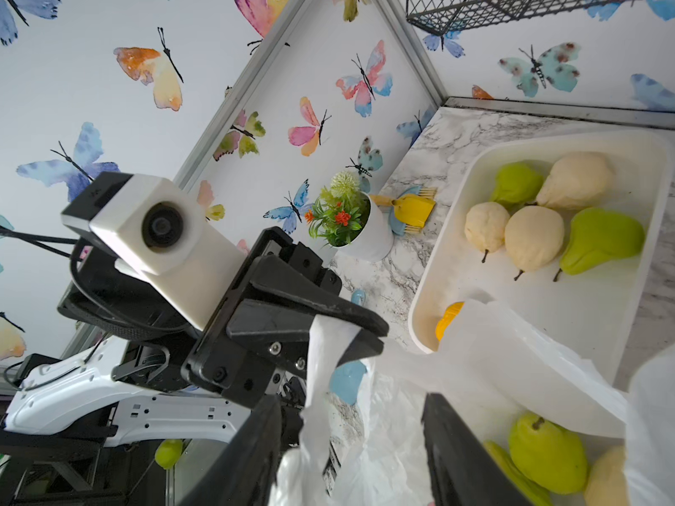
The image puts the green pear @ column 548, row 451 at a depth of 10.8in.
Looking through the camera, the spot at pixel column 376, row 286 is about 24.6in away.
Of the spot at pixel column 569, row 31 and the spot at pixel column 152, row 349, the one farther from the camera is the spot at pixel column 569, row 31.
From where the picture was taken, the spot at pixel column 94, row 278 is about 6.4in away.
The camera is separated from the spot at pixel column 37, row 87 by 18.3in.
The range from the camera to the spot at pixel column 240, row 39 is 21.4in.
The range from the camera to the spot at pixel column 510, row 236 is 16.0in.
